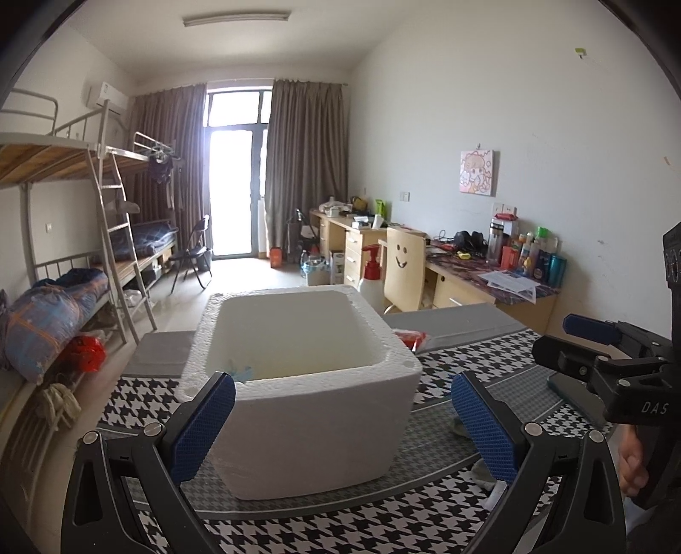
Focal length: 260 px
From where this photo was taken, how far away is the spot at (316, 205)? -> I'd estimate 3641 mm.
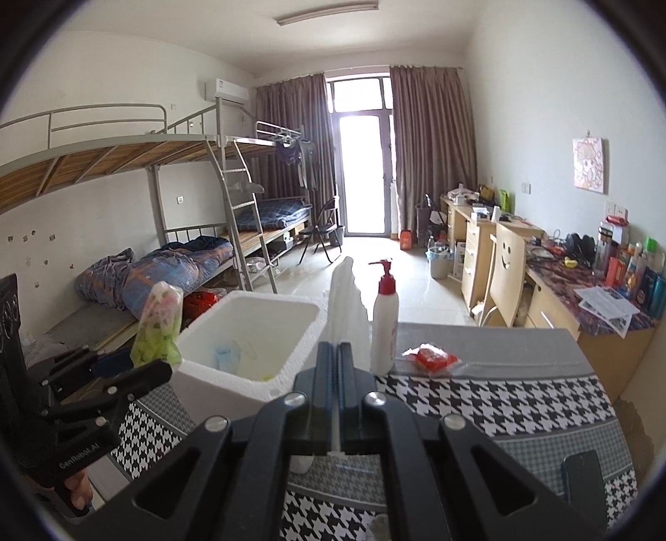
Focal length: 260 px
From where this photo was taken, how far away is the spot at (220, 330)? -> I'd estimate 330 mm.
